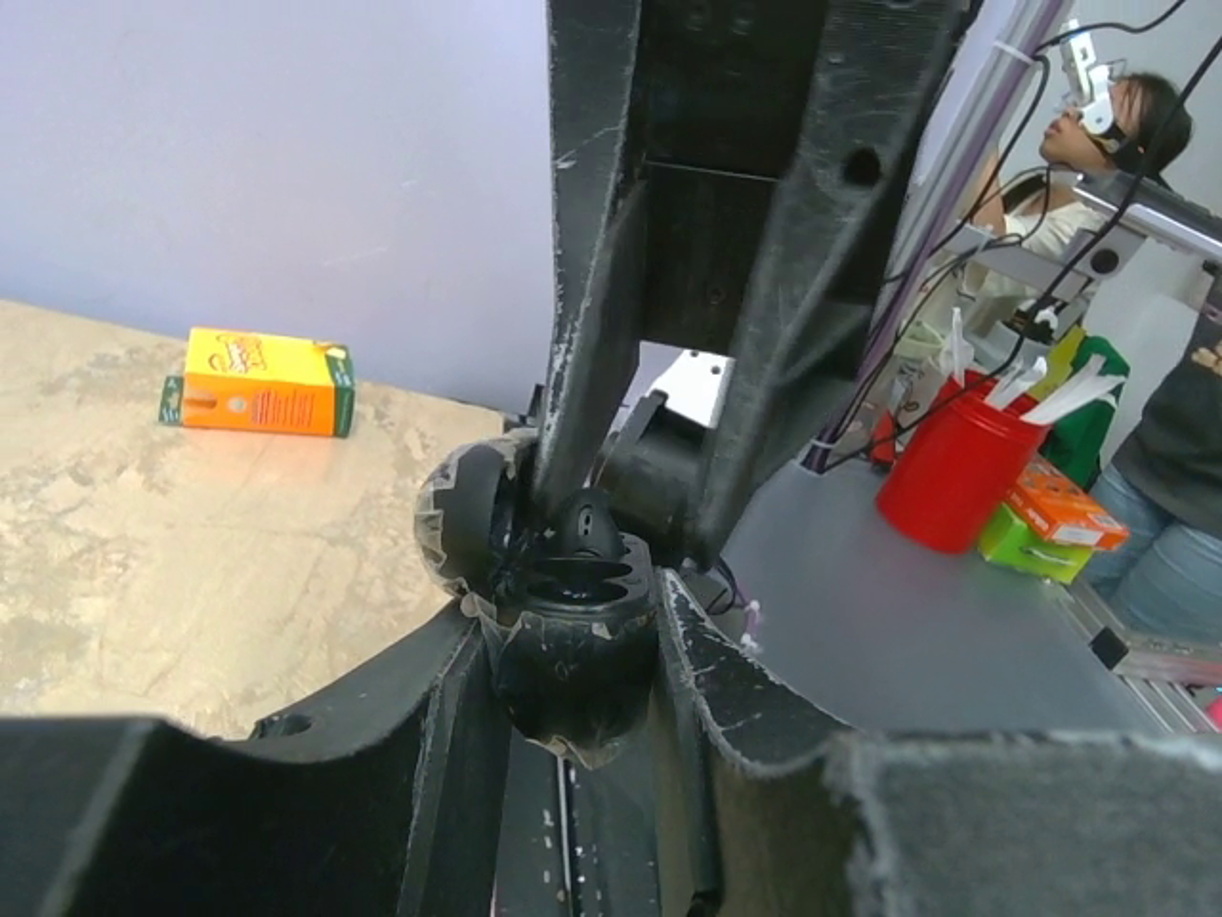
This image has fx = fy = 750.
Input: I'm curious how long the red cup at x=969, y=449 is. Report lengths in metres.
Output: approx. 0.148 m
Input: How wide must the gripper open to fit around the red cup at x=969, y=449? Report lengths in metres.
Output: approx. 0.101 m
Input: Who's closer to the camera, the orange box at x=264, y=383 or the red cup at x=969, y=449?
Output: the orange box
